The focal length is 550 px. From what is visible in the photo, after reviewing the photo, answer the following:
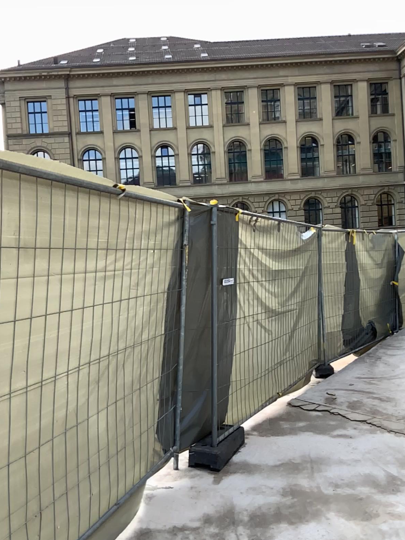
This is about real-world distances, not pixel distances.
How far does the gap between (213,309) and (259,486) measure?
52.3 inches

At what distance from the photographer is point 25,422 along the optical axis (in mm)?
2299

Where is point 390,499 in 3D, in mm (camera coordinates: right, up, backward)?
(1189, -1454, -3485)

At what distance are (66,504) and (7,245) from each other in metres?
1.34

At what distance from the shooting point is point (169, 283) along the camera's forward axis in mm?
3877

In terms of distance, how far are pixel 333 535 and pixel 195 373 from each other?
155 cm

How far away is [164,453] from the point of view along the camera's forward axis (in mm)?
3938

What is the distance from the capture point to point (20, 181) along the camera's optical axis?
2.17 meters

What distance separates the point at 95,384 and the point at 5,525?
0.85 metres

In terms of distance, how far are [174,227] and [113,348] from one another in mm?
1102

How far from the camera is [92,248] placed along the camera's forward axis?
2.76 m

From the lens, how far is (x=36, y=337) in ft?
7.66

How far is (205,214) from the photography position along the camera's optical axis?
4.08m

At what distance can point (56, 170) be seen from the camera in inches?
93.3

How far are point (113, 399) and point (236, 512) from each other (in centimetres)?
106

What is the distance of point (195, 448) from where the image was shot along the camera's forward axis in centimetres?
418

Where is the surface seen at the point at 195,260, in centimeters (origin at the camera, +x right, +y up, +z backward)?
(-5, 7, -407)

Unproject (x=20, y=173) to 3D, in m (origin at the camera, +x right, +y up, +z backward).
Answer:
(-0.73, 0.39, -2.17)
